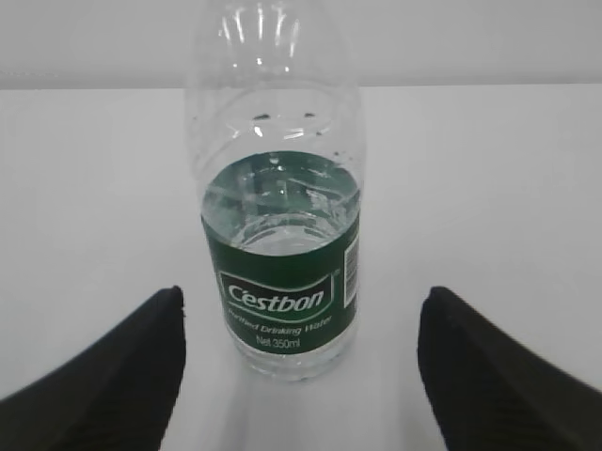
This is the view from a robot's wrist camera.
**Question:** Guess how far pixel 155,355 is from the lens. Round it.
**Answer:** The distance between the lens and pixel 155,355 is 10 centimetres.

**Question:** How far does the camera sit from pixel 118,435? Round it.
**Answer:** Along the camera's viewing axis, pixel 118,435 is 8 centimetres out.

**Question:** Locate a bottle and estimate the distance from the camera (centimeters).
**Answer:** 278,282, 15 centimetres

